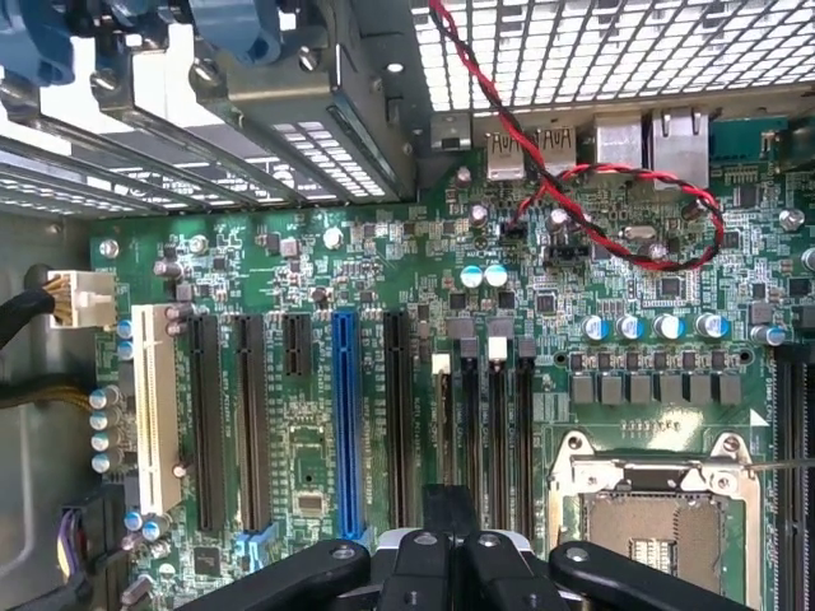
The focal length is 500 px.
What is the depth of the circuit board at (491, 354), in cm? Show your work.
Actual span ≈ 24.5 cm
Opposite edges: (179, 401), (792, 310)
Span in the image = sqrt((792 - 179)^2 + (401 - 310)^2) = 620 px
Depth = focal length * actual span / span in the image = 500 * 24.5 / 620 = 19.8 cm
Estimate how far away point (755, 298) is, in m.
0.184
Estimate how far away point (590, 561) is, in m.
0.089
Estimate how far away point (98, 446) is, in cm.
21.1
